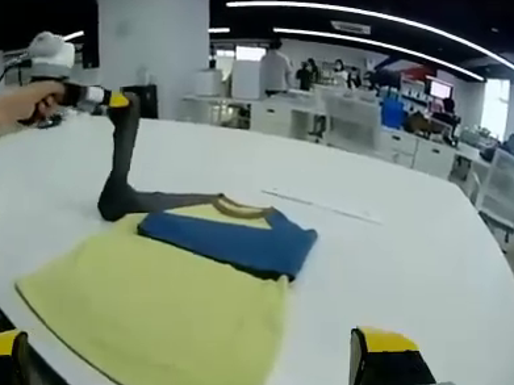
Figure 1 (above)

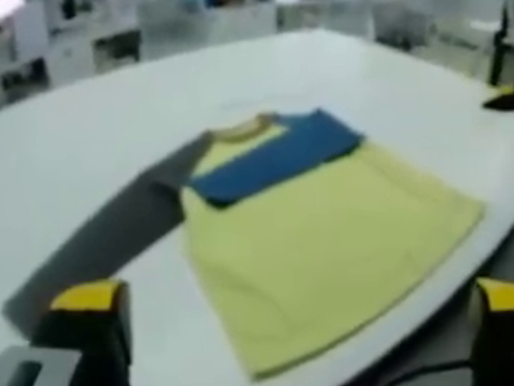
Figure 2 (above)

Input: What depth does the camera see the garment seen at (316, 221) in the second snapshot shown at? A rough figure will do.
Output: 401 mm
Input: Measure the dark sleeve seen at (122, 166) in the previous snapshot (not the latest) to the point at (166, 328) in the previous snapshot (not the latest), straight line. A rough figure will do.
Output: 311 mm
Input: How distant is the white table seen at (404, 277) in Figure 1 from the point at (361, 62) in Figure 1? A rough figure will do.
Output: 7153 mm
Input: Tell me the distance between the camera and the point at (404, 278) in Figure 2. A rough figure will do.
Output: 315 mm
